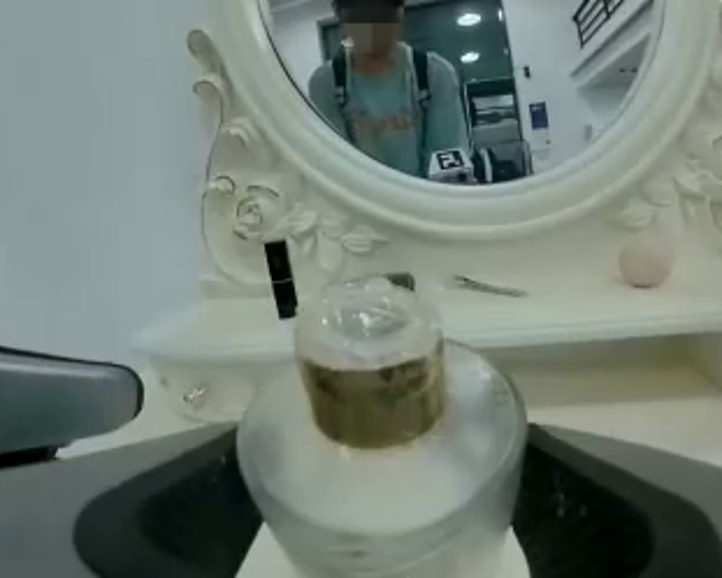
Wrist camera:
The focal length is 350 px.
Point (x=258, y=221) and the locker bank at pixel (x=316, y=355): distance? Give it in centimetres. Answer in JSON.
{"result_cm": null}
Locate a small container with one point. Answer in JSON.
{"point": [379, 488]}
